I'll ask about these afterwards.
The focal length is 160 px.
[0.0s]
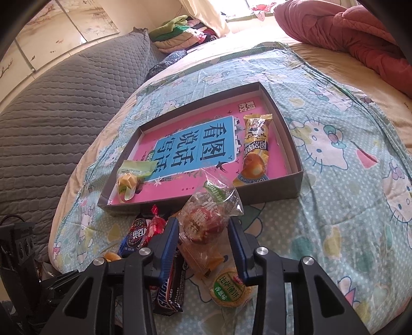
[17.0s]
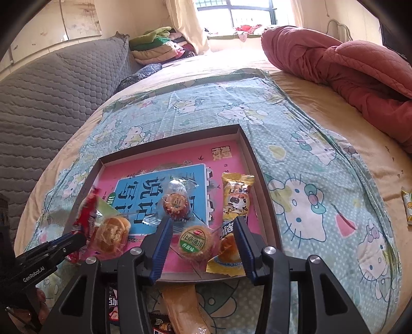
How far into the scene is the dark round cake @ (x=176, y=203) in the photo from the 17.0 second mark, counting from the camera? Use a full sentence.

The camera depth at the dark round cake @ (x=176, y=203) in the photo from the 17.0 second mark is 6.9 inches.

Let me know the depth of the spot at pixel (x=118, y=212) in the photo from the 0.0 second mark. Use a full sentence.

The spot at pixel (x=118, y=212) in the photo from the 0.0 second mark sits 8.9 inches from the camera.

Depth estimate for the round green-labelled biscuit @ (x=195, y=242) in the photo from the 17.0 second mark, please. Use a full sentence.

The camera is separated from the round green-labelled biscuit @ (x=195, y=242) in the photo from the 17.0 second mark by 5.6 inches.

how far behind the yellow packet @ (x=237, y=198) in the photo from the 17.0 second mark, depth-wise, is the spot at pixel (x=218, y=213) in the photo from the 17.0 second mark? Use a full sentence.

The spot at pixel (x=218, y=213) in the photo from the 17.0 second mark is more remote from the camera than the yellow packet @ (x=237, y=198) in the photo from the 17.0 second mark by 1.0 inches.

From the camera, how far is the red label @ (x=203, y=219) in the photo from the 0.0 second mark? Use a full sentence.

The z-distance from the camera to the red label @ (x=203, y=219) in the photo from the 0.0 second mark is 4.6 inches.

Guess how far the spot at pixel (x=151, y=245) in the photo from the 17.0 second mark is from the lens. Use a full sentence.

The camera's distance to the spot at pixel (x=151, y=245) in the photo from the 17.0 second mark comes out to 3.3 inches.

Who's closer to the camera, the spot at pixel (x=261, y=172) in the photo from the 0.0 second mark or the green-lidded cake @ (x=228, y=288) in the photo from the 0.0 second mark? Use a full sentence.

Between the spot at pixel (x=261, y=172) in the photo from the 0.0 second mark and the green-lidded cake @ (x=228, y=288) in the photo from the 0.0 second mark, the one that comes first in depth is the green-lidded cake @ (x=228, y=288) in the photo from the 0.0 second mark.

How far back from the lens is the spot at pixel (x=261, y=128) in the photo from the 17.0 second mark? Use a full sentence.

The camera sees the spot at pixel (x=261, y=128) in the photo from the 17.0 second mark at a depth of 11.3 inches.

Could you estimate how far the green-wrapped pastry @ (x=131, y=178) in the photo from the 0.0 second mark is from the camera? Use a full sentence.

The z-distance from the camera to the green-wrapped pastry @ (x=131, y=178) in the photo from the 0.0 second mark is 9.4 inches.

